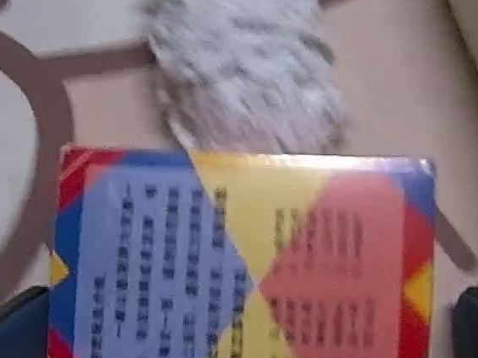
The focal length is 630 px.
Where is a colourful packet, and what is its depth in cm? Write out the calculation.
Location: (242, 283)
Edge pixels: (50, 276), (434, 294)
Apparent span = √((434 − 50)² + (294 − 276)²) = 384 px
Actual span ≈ 8.0 cm
Distance = focal length × actual span / apparent span = 630 × 8.0 / 384 = 13.1 cm
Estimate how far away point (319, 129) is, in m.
0.159
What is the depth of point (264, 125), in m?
0.155
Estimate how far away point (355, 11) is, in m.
0.203
